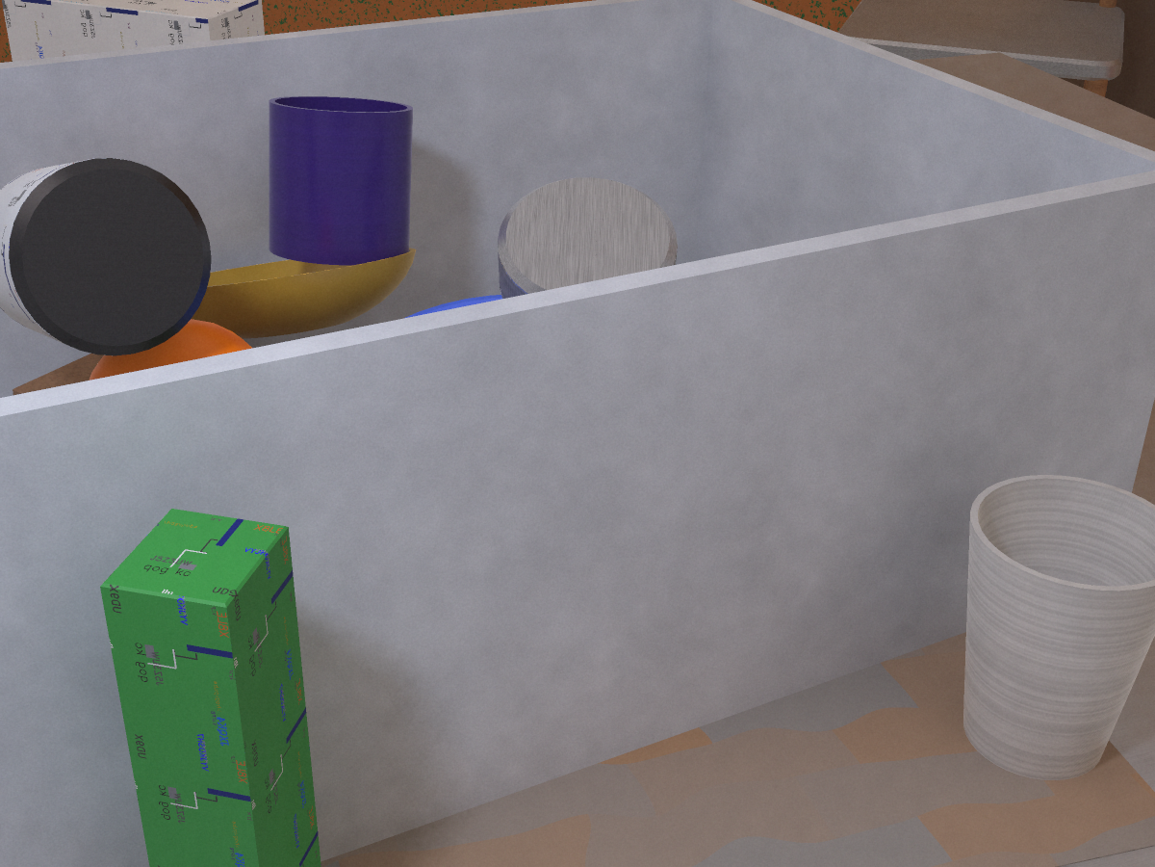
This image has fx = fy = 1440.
What distance is the can at (101, 255) from the camera at? Answer in a sentence.
Answer: The depth is 53.8 cm.
Tell me the distance from the camera to the point at (770, 94). Tell me briefly.
Answer: Depth: 89.8 cm.
Camera-to-cup at (1054, 630) range? Tell me briefly.
Answer: Close to 56.9 cm.
distance camera the mug at (339, 179)
Tell me briefly.
Answer: About 73.3 cm.
Which is closest to the camera between the point at (499, 527) and the point at (897, 654)? Tell me briefly.
Answer: The point at (499, 527), it seems.
Estimate the camera's range to the bowl at (297, 295). Answer in a sentence.
Answer: The depth is 72.2 cm.
